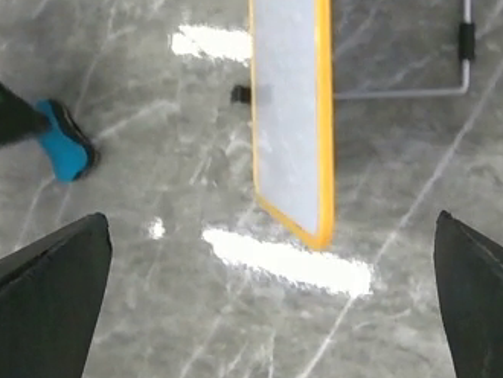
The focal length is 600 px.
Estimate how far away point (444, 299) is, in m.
0.141
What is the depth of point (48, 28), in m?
0.529
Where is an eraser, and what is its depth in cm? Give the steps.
Pixel: (66, 142)
Opposite edges: (43, 99), (81, 176)
Size in the image = sqrt((81 - 43)^2 + (176 - 99)^2) = 86 px
Actual size ≈ 7.5 cm
Depth = focal length * actual size / size in the image = 600 * 7.5 / 86 = 52.3 cm
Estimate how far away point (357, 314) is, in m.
0.447
